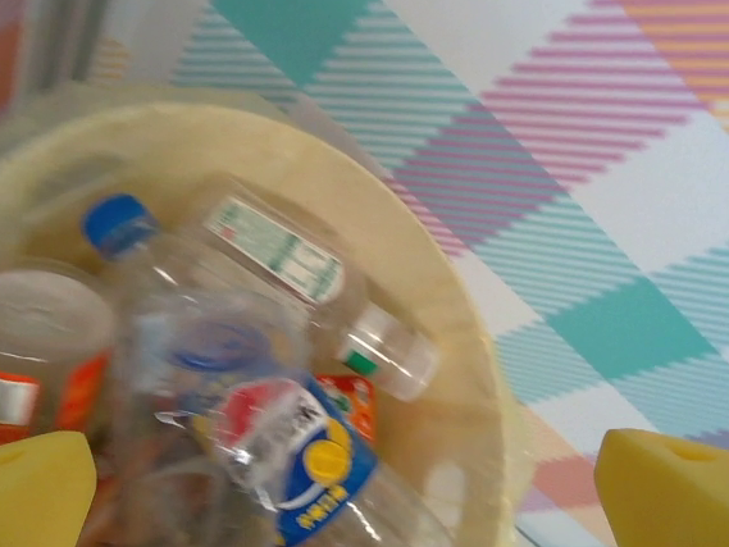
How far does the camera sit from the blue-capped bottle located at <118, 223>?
About 22.2 cm

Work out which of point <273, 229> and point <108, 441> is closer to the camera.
Point <108, 441>

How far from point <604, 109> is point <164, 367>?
About 27.7 cm

